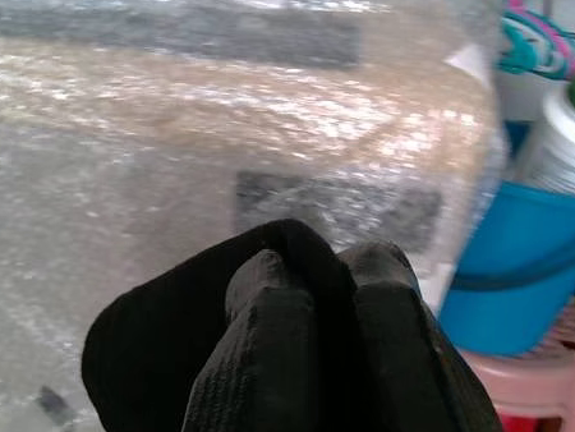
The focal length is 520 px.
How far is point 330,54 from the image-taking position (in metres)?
0.341

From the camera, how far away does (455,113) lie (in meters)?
0.332

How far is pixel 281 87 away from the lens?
0.331m

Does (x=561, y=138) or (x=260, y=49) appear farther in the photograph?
(x=561, y=138)

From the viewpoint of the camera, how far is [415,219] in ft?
1.166

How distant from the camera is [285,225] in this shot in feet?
0.318

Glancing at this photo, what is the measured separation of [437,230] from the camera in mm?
360

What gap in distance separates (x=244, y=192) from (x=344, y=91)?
92 millimetres

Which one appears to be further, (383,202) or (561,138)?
(561,138)

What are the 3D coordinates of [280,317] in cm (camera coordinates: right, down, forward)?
(-0.1, 1.3, 6.5)

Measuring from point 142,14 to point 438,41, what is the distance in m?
0.201

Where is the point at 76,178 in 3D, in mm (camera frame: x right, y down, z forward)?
(-143, -26, 342)

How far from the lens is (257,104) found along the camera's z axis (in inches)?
12.98

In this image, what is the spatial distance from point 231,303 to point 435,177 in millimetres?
281

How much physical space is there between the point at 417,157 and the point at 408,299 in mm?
281

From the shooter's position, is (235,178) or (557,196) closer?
(235,178)

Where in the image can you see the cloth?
(304, 394)

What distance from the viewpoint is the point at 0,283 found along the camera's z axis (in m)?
0.376
